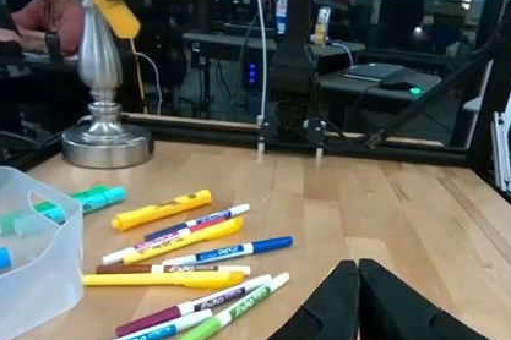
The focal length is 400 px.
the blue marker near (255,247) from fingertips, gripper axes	Left: 2.8 inches, down: 5.0 inches and forward: 11.2 inches.
